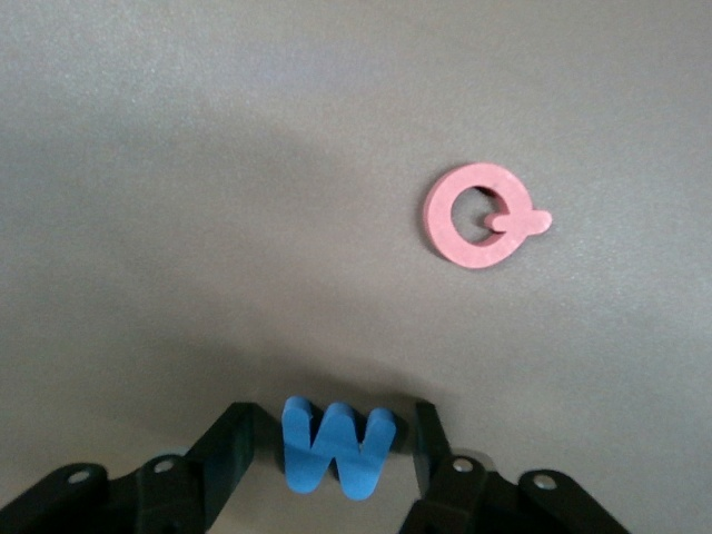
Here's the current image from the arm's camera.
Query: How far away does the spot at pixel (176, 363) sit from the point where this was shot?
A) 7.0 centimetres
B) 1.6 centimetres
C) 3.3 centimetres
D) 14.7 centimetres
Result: D
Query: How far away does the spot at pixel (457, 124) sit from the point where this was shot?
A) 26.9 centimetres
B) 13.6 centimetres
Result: B
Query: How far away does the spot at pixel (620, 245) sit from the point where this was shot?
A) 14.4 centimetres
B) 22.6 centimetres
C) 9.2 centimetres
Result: A
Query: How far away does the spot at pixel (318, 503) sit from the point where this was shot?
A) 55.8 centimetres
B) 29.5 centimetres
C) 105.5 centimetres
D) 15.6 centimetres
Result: D
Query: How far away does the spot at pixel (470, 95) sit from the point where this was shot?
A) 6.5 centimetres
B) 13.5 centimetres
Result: B
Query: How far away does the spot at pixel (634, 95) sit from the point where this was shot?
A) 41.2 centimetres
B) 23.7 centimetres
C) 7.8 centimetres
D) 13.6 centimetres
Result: D
